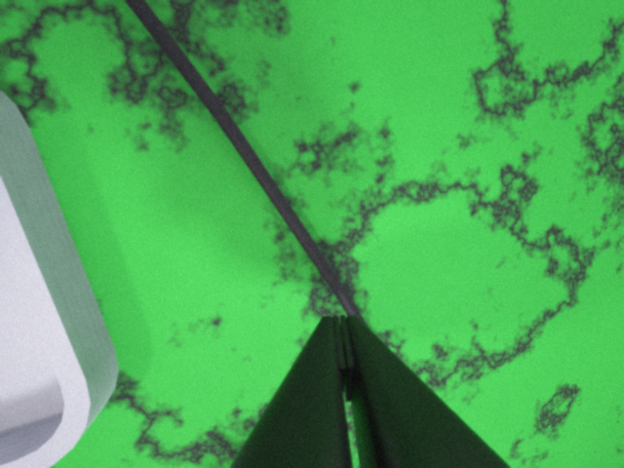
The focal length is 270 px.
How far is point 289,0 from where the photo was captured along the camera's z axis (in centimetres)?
9.9

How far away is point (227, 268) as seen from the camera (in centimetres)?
10.8

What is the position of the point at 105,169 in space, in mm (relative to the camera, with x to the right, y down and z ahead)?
(-73, -23, 95)

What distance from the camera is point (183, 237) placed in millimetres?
103

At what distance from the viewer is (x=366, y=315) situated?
122 millimetres

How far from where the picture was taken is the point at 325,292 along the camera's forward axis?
117 millimetres

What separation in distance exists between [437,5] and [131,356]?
187 millimetres

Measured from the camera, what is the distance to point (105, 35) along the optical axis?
90 mm

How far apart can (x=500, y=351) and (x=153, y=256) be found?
0.560ft

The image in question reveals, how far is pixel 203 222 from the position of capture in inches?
4.09

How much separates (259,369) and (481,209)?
0.407ft

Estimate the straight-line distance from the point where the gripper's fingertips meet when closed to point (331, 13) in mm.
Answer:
120

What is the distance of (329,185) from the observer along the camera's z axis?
11.1cm

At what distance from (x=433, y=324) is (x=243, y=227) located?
100 millimetres

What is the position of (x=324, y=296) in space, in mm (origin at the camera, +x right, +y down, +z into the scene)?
(5, 27, 117)

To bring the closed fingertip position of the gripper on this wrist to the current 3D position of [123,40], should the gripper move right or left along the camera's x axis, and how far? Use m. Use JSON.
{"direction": "left", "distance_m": 0.074}

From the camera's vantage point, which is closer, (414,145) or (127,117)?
(127,117)

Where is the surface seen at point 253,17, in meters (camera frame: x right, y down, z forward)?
(-0.021, -0.079, 0.098)

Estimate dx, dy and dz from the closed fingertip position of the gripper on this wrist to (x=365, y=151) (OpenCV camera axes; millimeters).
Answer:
(13, -70, 15)

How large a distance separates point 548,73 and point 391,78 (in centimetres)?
7.8

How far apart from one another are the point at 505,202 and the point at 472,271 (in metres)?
0.04

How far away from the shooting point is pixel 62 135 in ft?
0.30
